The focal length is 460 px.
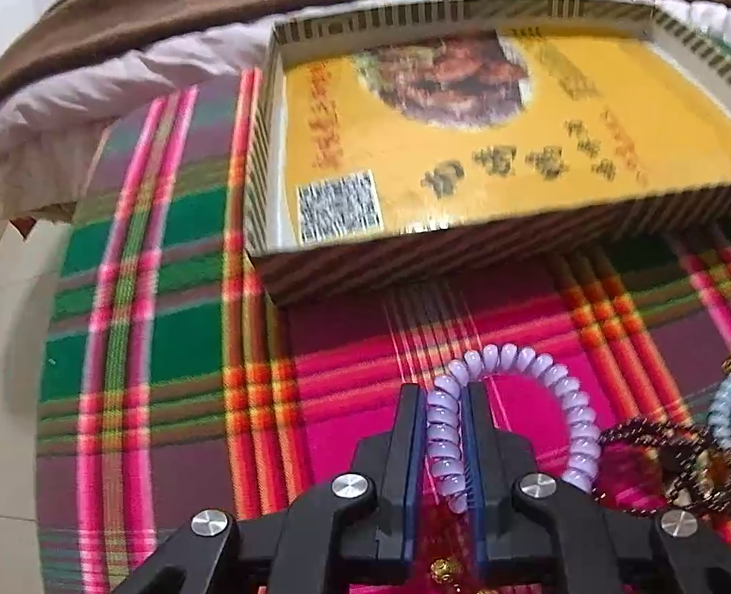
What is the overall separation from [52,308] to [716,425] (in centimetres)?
31.9

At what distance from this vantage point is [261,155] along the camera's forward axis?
211mm

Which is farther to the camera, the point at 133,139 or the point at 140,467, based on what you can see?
the point at 133,139

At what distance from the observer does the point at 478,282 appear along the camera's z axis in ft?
0.614

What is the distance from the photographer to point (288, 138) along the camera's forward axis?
0.845 feet

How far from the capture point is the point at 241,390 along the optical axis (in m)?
0.174

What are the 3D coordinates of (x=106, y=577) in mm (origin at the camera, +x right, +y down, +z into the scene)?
(-108, 109, 134)

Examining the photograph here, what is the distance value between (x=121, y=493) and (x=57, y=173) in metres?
0.540

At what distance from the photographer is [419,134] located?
241mm

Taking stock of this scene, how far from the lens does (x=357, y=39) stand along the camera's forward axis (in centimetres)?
30.9

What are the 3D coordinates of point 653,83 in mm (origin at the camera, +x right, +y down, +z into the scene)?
(204, -157, 259)

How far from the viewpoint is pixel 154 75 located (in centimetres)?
46.7

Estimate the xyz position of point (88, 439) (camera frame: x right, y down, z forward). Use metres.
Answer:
(-0.125, 0.062, 0.169)

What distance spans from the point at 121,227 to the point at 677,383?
0.290 meters

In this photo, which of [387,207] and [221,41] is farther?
[221,41]

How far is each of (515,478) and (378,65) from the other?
29.1 cm

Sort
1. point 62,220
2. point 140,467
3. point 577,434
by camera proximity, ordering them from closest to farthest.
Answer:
point 577,434, point 140,467, point 62,220

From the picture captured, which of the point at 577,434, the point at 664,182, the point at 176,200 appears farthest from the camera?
the point at 176,200

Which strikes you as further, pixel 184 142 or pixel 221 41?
pixel 221 41

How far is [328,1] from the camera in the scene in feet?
1.637

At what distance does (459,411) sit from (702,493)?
0.303 feet

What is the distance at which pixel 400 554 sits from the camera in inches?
2.73

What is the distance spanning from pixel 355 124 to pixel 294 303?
0.121 metres
